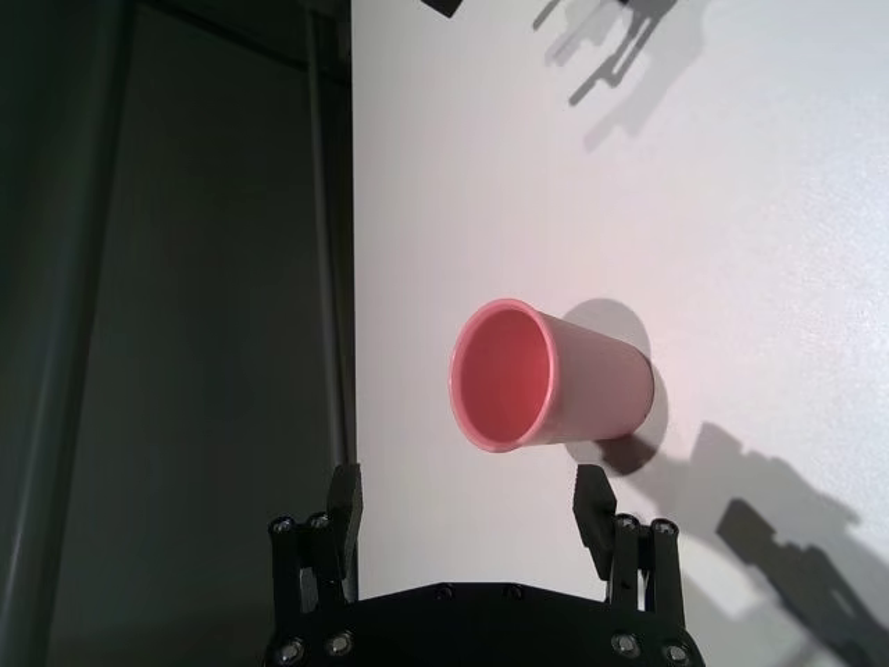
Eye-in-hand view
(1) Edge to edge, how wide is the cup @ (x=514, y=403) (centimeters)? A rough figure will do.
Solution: 5 centimeters
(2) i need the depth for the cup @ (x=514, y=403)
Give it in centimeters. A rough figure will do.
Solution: 27 centimeters
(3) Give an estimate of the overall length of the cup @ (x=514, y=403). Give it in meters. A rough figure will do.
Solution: 0.10 meters
